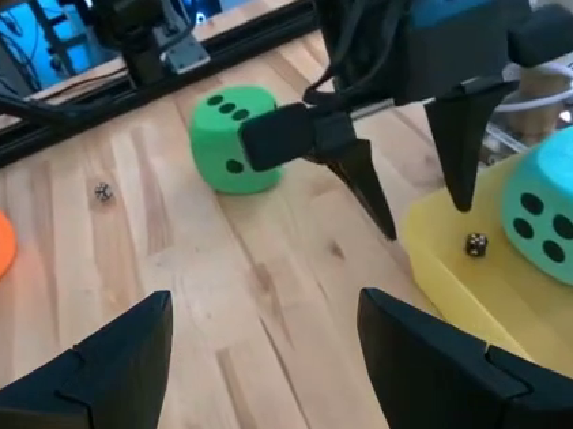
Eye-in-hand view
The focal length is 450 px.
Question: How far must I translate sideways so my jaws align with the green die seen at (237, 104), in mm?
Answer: left by 7 millimeters

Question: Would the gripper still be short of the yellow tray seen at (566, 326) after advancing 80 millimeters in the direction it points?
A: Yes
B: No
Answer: A

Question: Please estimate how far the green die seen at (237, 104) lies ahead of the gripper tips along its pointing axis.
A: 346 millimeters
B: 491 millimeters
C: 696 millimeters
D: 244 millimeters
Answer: A

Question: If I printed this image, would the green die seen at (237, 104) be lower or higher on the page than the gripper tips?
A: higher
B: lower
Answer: A

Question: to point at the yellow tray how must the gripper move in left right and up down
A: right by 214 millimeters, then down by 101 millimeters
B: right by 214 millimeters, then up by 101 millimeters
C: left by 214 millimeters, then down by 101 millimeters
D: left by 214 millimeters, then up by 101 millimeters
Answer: A

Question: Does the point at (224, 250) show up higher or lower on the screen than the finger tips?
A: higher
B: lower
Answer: A

